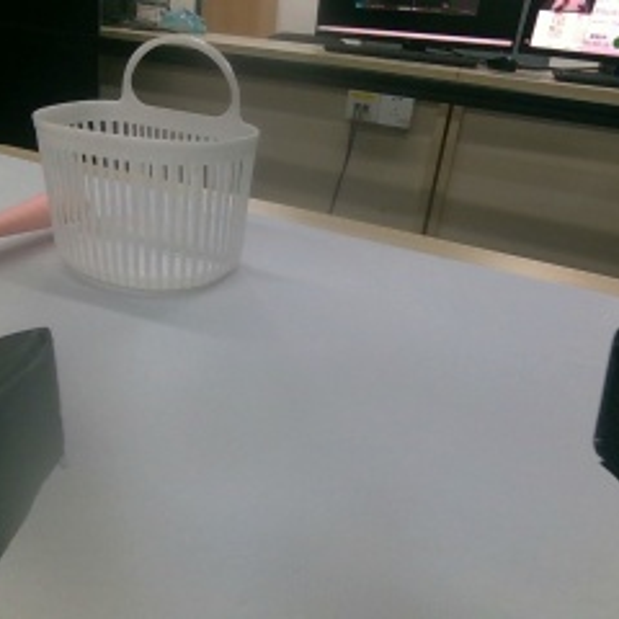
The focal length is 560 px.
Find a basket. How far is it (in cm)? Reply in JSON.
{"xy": [148, 166], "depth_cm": 30.0}
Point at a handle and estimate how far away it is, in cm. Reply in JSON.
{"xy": [174, 39], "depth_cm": 35.7}
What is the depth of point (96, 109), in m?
0.384
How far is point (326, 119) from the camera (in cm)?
151.6
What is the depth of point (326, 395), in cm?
26.6
